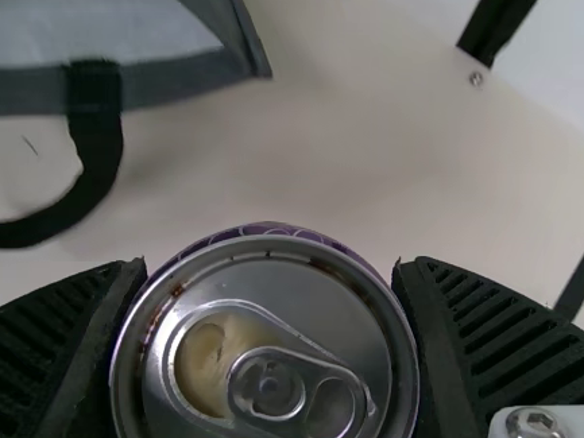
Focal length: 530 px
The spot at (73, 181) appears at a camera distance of 16 in.
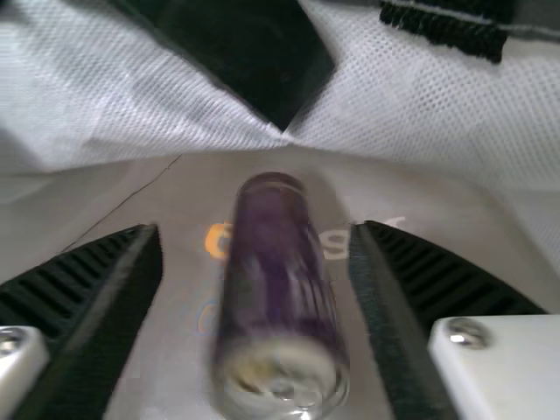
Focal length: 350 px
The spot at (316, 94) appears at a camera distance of 4 in.
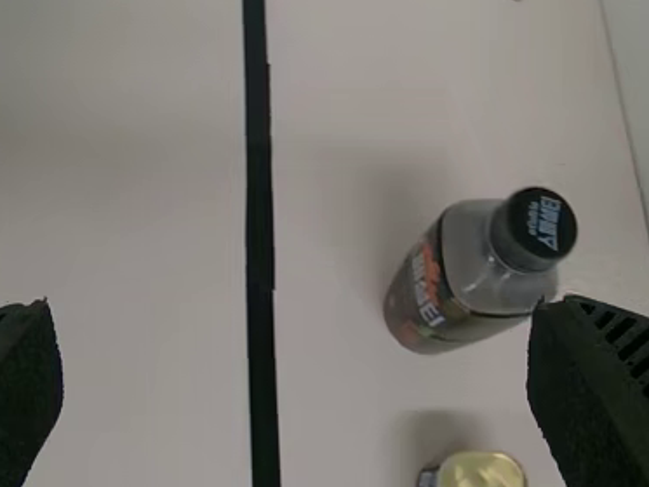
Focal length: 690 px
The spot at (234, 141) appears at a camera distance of 19 in.
